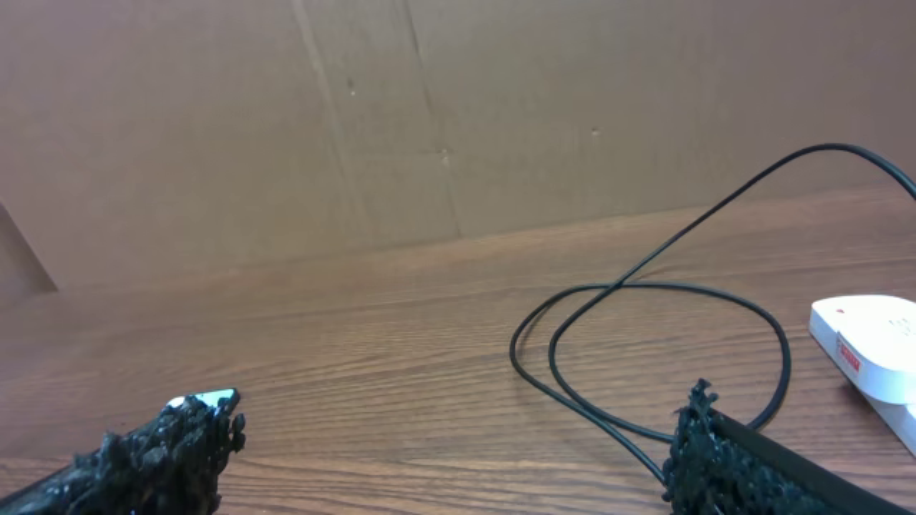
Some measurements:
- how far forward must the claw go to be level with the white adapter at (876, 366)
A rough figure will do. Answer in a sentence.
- The axial distance from the jaws to the white adapter at (876, 366) is 13 cm.
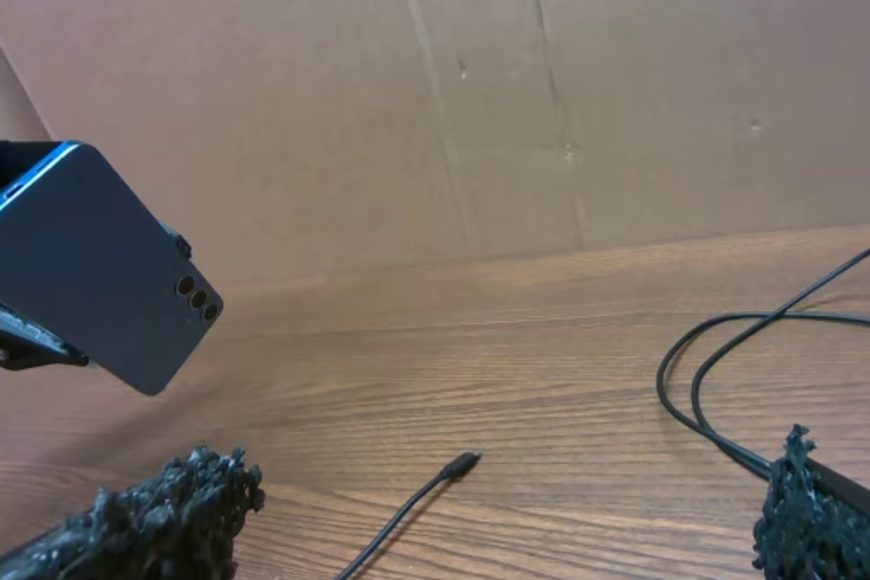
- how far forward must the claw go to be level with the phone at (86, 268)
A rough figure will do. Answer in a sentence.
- The axial distance from the jaws to the phone at (86, 268) is 18 cm.
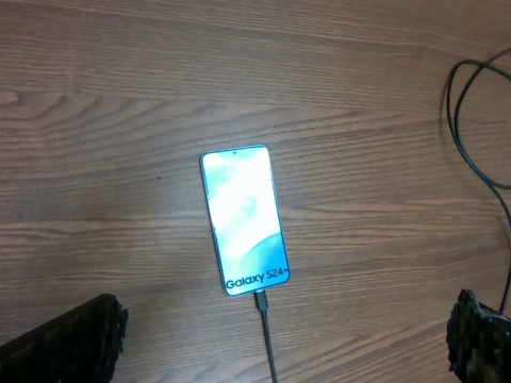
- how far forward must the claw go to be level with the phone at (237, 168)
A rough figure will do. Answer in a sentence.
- The axial distance from the jaws to the phone at (237, 168) is 28 cm.
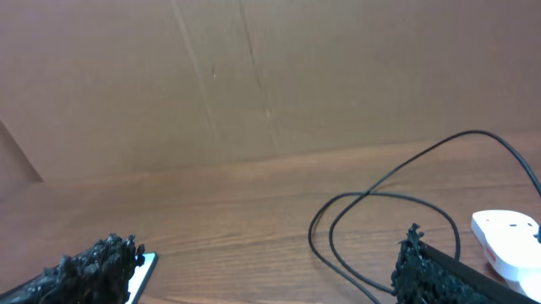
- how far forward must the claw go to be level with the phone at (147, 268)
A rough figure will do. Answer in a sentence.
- The axial distance from the jaws to the phone at (147, 268) is 25 cm.
